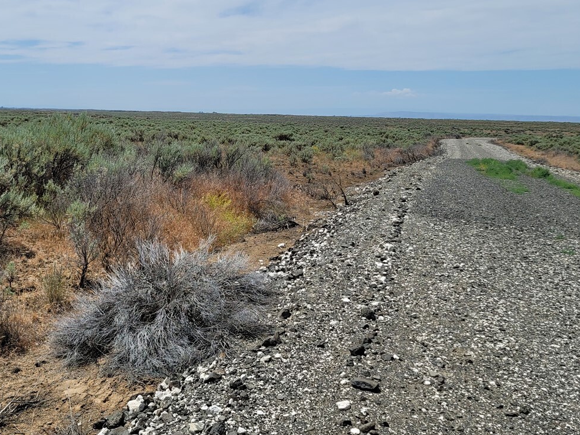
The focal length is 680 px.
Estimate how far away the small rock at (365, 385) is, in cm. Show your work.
Edges: (350, 382), (380, 386)
Real size ≈ 17.0 cm
Size in the image = √((380 - 350)² + (386 - 382)²) = 30 px
Distance from the camera = focal length × real size / size in the image = 680 × 17.0 / 30 = 385.3 cm
